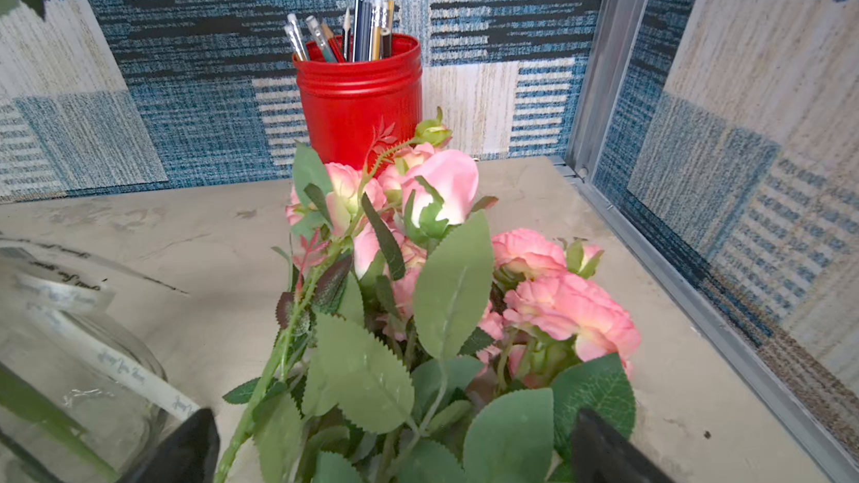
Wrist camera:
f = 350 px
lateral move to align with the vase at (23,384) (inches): left: 6.8
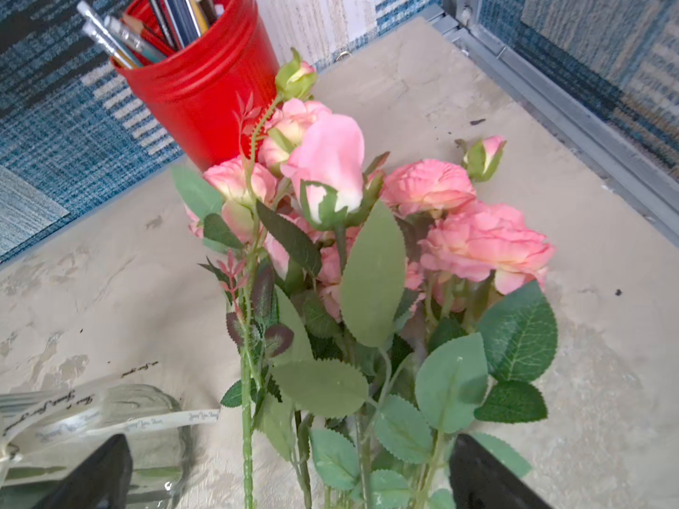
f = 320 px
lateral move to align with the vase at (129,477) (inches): left: 2.1
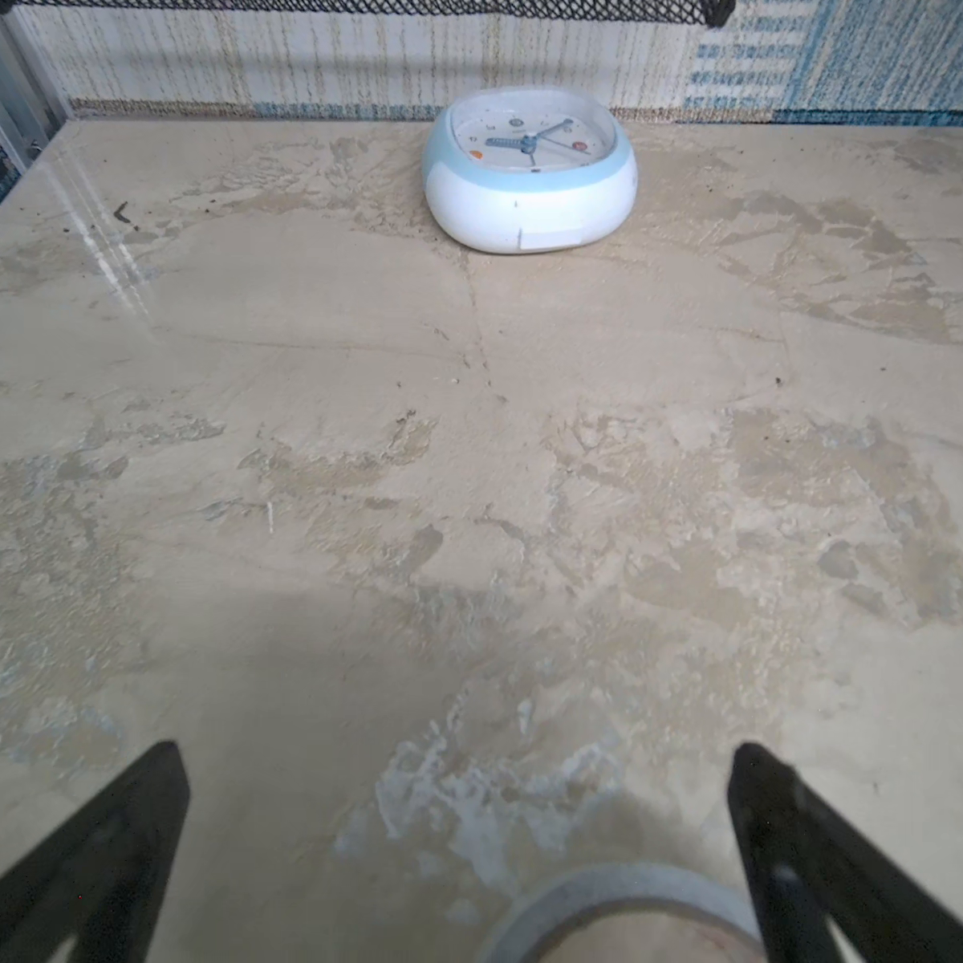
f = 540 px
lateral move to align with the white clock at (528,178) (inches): right: 1.2
